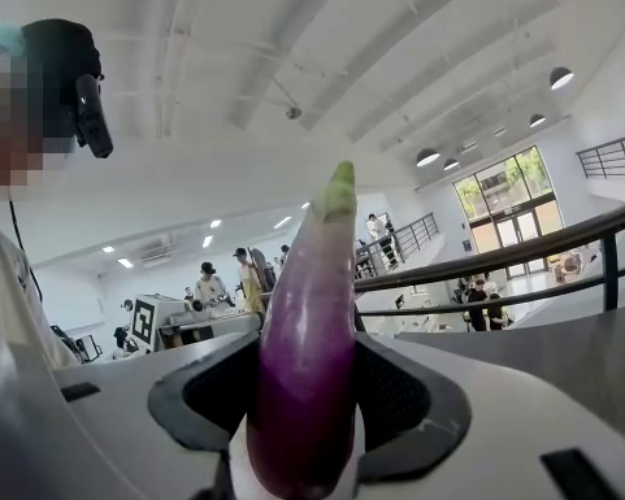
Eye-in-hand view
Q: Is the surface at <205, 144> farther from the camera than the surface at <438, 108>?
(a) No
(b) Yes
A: a
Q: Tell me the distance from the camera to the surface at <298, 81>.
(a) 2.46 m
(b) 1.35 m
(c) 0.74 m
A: a
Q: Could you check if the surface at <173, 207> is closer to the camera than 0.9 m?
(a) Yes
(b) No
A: b
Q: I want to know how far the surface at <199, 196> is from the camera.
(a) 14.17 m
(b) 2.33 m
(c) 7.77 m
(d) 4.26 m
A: b
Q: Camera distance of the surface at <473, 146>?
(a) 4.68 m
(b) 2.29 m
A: a
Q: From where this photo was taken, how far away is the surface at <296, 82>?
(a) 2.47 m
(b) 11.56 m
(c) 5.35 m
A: a
